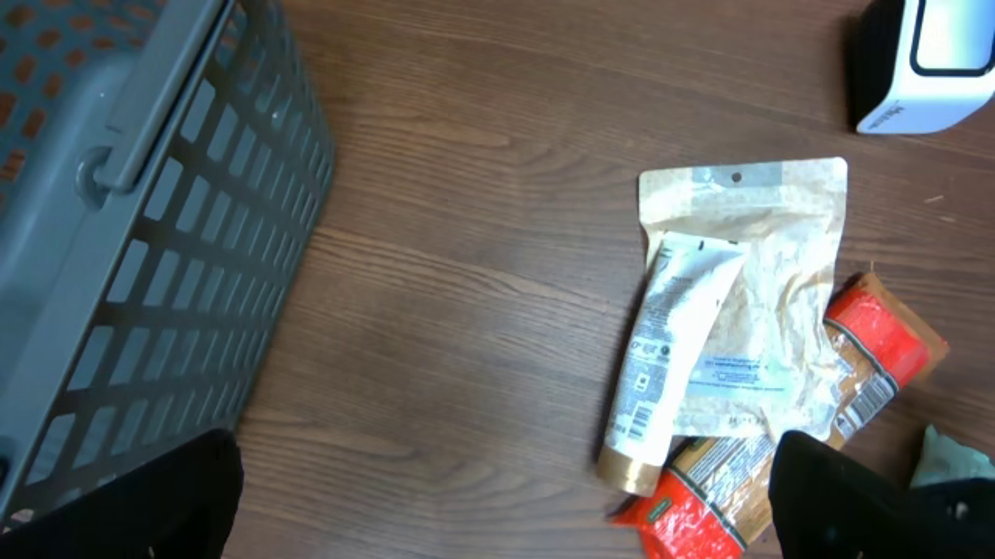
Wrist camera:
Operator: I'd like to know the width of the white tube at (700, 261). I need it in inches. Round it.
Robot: approx. 2 inches
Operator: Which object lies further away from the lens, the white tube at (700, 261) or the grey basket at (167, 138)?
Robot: the white tube
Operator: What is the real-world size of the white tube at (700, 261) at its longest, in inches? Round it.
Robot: approx. 8 inches
